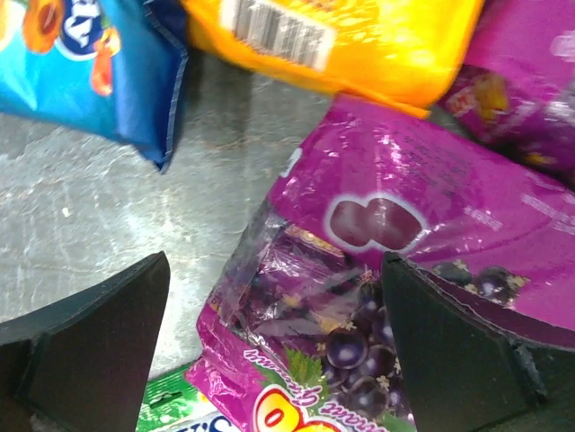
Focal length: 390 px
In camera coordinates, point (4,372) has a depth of 2.3 in.
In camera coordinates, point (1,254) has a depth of 8.7 in.
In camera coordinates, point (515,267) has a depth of 5.5 in.
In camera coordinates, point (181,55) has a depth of 6.2 in.
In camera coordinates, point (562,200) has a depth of 5.7 in.
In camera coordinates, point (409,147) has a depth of 5.5 in.
